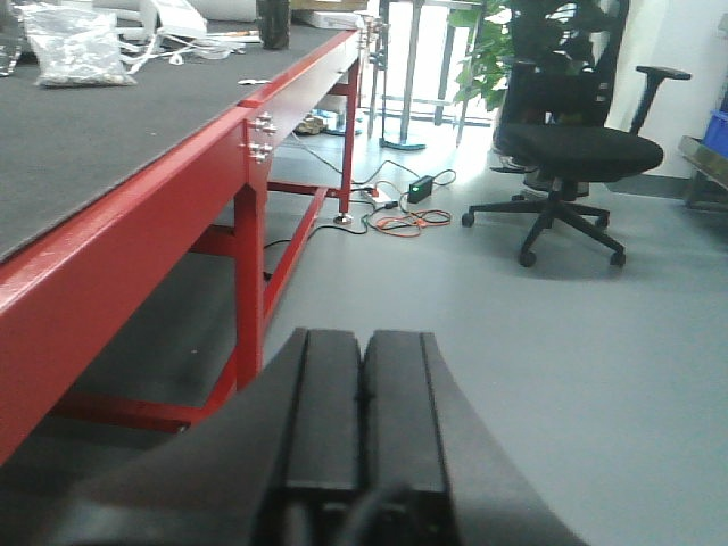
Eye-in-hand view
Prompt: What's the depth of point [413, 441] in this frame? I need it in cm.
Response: 8.3 centimeters

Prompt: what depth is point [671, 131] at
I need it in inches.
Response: 100.2 inches

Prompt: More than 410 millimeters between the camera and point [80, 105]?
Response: Yes

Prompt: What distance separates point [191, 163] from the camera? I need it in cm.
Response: 60.2 centimeters

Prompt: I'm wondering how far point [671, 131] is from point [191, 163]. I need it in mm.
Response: 2572 millimeters

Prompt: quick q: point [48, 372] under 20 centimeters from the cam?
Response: No

